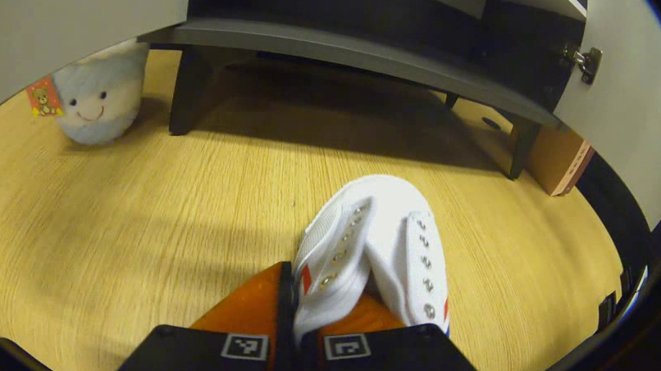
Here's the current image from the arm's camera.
I want to know how far pixel (507, 177) is from the wooden floor at (116, 235). Measure in m. -> 0.478 m
I want to know how far pixel (439, 181) is from pixel (168, 171). Measure in m. -> 0.287 m
I want to know how far pixel (271, 329) is from pixel (184, 329). Measure in m. -> 0.032 m
I want to know how far pixel (517, 206) is from pixel (278, 238). Measure in m. -> 0.310 m
